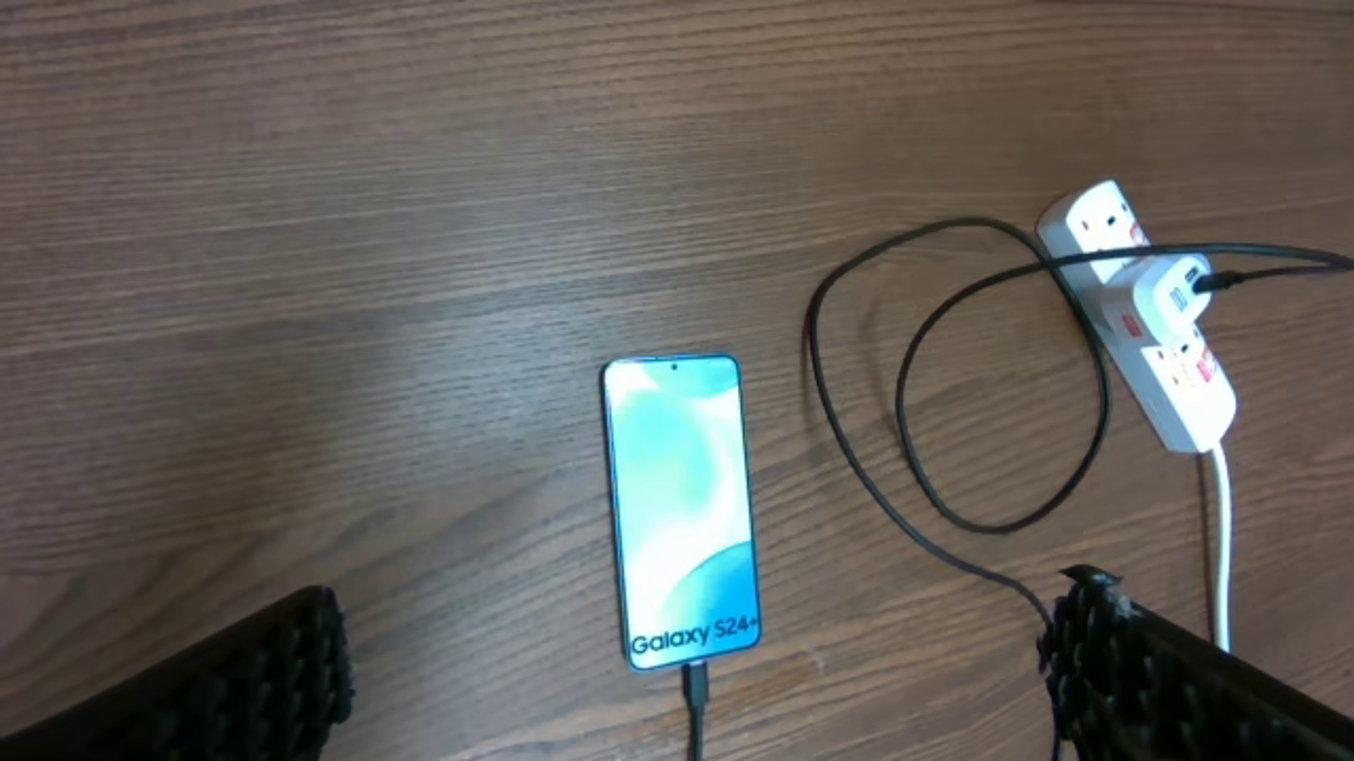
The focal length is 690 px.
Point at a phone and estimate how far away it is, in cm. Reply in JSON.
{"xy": [669, 394], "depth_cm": 35.9}
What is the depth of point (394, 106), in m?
0.327
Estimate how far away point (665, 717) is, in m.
0.357
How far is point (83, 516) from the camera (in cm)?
27.5
